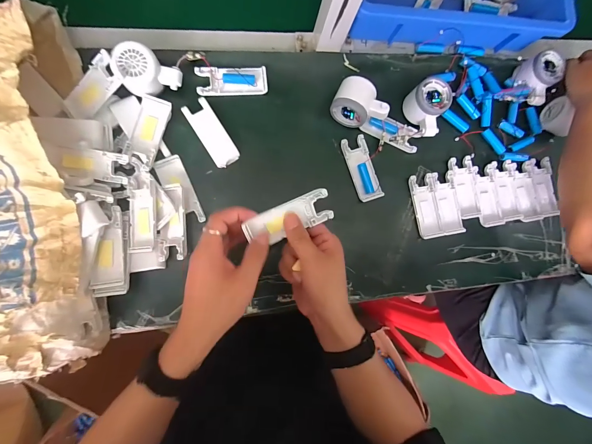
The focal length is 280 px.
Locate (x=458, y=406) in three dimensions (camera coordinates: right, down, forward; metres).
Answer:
(0.790, 0.893, 1.363)

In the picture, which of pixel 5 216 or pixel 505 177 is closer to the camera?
pixel 5 216

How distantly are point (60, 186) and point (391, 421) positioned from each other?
501mm

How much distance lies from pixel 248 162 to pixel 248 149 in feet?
0.066

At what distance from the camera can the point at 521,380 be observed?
23.05 inches

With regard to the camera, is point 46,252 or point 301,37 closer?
point 46,252

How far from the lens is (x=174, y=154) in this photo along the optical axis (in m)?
0.414

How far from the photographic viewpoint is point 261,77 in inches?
17.26

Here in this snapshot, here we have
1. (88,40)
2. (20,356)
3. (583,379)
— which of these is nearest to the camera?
(20,356)

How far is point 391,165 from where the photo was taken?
18.59 inches

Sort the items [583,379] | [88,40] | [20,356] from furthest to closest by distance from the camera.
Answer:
[583,379] > [88,40] > [20,356]

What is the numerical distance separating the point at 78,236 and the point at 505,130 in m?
0.694

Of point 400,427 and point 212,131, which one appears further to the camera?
point 212,131

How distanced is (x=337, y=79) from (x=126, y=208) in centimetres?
38.1

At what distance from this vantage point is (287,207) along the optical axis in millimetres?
327

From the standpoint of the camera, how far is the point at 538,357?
534 mm

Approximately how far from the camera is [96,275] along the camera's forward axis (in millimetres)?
364

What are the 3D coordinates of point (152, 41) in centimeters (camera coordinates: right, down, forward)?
(-23.1, -29.1, 45.3)

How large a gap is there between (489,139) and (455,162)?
0.087 meters

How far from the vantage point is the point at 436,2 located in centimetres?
50.0

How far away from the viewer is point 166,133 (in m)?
0.410

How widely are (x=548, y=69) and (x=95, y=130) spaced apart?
734mm

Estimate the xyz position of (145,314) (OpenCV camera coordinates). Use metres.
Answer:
(-0.212, 0.130, 0.394)
